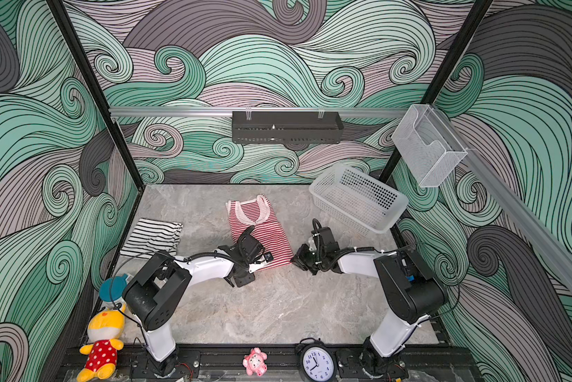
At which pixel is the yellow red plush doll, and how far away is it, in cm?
(110, 318), 76.3 cm
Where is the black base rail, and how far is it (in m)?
(191, 362), 0.748 m
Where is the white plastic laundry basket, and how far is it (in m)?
(364, 201), 1.158 m
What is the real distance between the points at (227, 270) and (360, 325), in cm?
50.9
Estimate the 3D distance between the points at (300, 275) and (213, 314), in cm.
34.1
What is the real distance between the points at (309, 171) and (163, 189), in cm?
71.1
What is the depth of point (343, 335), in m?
0.804
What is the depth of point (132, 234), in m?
1.034
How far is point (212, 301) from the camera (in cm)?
87.4
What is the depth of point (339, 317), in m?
0.840
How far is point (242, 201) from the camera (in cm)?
115.3
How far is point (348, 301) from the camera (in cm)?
87.4
